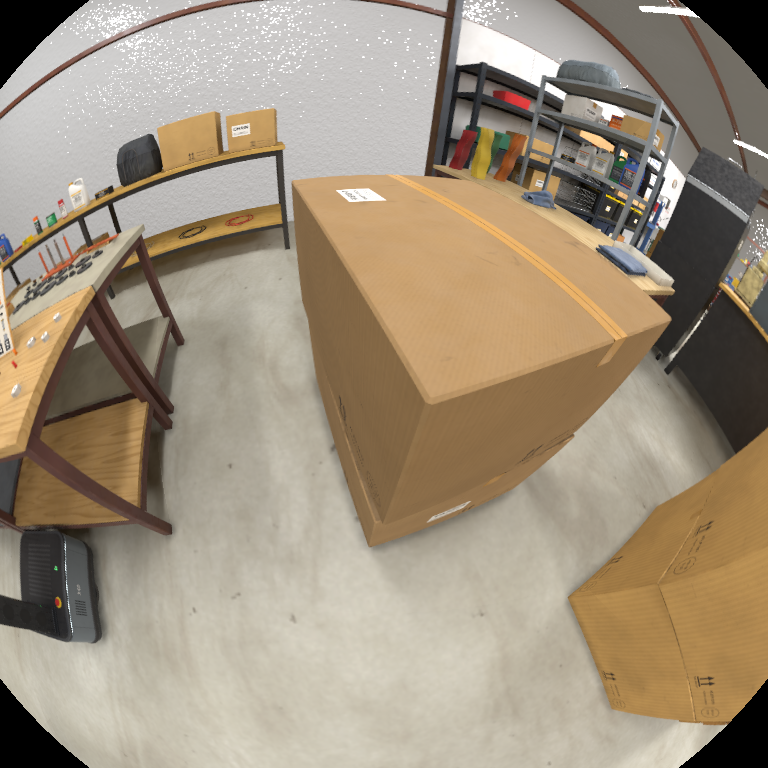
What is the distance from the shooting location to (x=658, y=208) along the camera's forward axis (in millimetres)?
3948

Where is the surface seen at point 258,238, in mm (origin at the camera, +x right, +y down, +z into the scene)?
(-1349, -1564, 2668)

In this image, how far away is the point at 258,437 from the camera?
127.2 centimetres

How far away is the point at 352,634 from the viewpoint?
78.4 cm

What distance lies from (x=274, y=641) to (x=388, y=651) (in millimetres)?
422

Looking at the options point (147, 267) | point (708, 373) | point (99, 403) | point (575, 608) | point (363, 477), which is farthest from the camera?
point (708, 373)

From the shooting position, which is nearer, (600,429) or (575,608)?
(575,608)

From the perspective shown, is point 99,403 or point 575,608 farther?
point 99,403

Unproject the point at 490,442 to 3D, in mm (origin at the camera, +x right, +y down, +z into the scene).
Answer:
(159, 87, 409)

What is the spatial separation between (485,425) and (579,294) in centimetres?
29.2

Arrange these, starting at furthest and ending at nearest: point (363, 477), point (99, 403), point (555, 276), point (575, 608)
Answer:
point (99, 403), point (575, 608), point (363, 477), point (555, 276)

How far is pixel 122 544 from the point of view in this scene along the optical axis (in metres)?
0.813

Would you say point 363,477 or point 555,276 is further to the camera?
point 363,477

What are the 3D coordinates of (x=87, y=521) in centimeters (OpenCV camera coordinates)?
(-120.3, 55.8, 64.1)

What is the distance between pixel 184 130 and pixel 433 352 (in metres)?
2.749

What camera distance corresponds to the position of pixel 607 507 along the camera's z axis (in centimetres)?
112.3

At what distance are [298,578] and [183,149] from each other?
297.3cm

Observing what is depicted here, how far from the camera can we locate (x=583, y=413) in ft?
2.057

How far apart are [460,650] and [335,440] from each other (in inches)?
39.82

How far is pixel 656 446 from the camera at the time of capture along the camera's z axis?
4.489ft

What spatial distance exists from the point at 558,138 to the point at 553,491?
339.6 cm

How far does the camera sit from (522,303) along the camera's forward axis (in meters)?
0.349

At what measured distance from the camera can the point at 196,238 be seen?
206.0 cm
